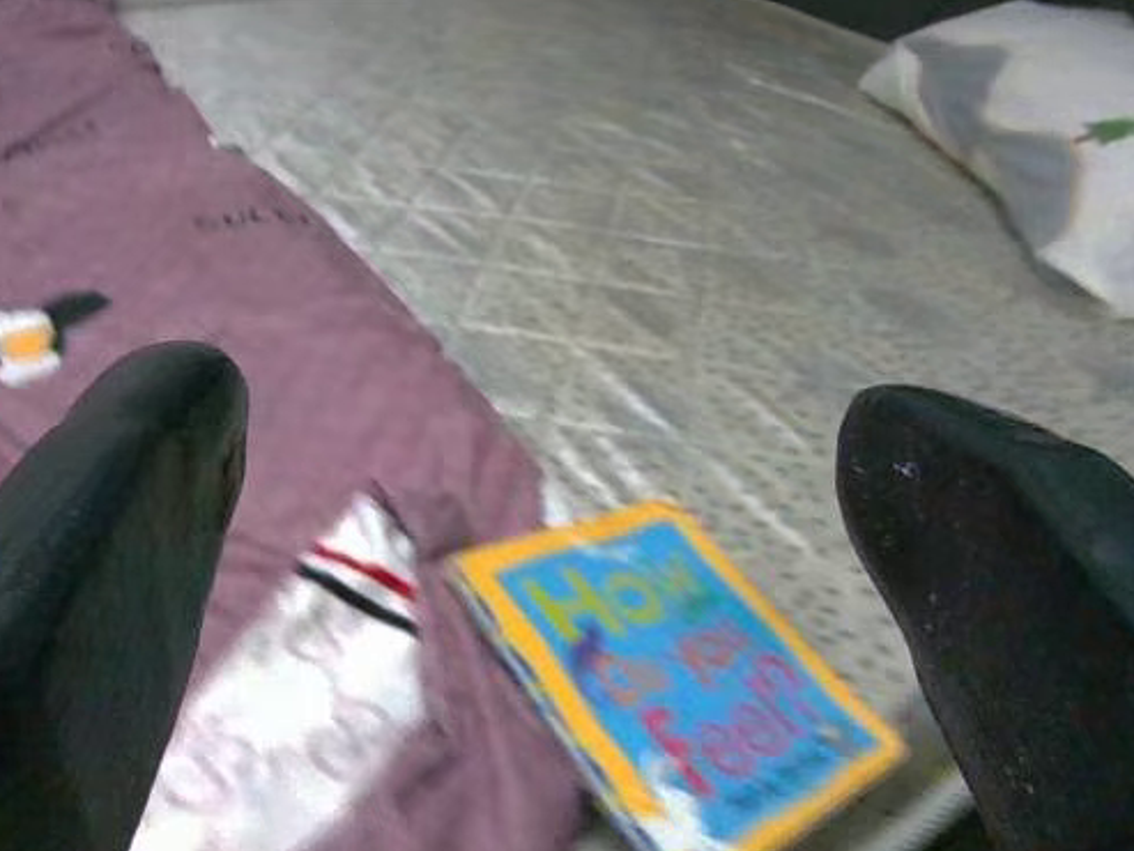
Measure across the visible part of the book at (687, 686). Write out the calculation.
Physical size: about 18.0 cm
Edges: (568, 527), (799, 837)
Size in pixels = sqrt((799 - 568)^2 + (837 - 527)^2) = 387 px
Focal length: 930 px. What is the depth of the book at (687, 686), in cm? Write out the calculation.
Distance from the camera = focal length * physical size / size in pixels = 930 * 18.0 / 387 = 43.3 cm
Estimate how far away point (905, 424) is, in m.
0.090
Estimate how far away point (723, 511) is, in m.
0.584
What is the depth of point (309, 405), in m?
0.601
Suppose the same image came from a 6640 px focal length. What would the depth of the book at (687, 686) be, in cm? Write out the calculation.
Distance from the camera = focal length * physical size / size in pixels = 6640 * 18.0 / 387 = 308.8 cm
